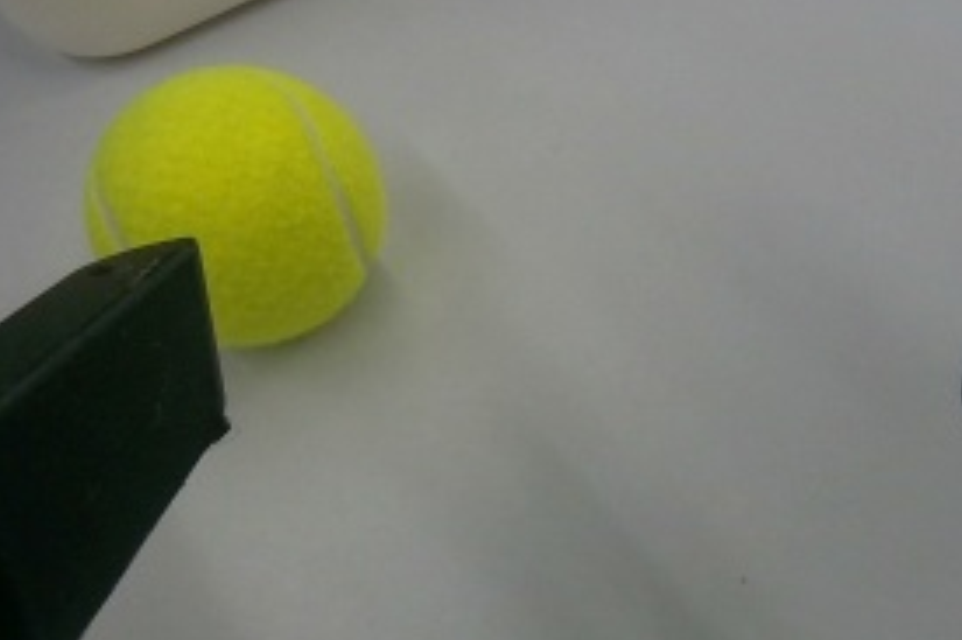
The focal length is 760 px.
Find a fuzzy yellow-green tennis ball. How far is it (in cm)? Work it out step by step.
Position in the image: (236, 162)
Edge pixels: (122, 109), (363, 283)
Apparent size = √((363 - 122)² + (283 - 109)²) = 297 px
Actual size ≈ 6.4 cm
Distance from the camera = focal length · actual size / apparent size = 760 · 6.4 / 297 = 16.4 cm
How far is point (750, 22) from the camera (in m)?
0.286
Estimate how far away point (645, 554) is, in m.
0.167
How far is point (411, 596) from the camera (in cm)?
16.3
